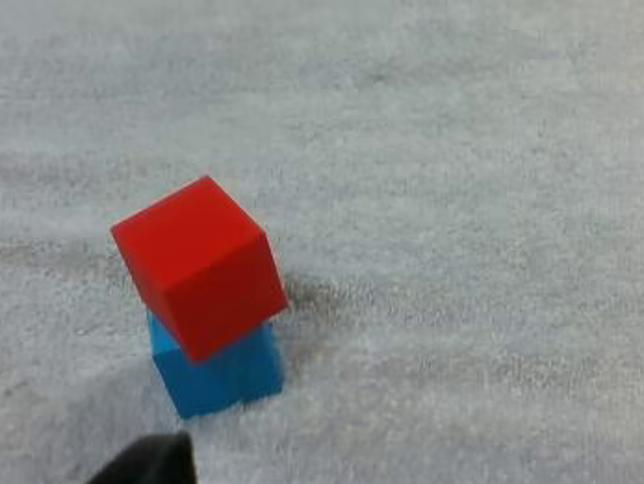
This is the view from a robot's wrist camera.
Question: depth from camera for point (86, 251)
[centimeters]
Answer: about 49.1 cm

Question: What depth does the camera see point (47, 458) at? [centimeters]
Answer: about 41.8 cm

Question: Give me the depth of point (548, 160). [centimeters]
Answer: about 48.3 cm

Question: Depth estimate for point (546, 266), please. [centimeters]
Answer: about 43.9 cm

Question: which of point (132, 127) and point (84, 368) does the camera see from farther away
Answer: point (132, 127)

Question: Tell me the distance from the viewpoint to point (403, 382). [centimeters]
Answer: about 41.2 cm

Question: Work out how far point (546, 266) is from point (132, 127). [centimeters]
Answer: about 21.9 cm

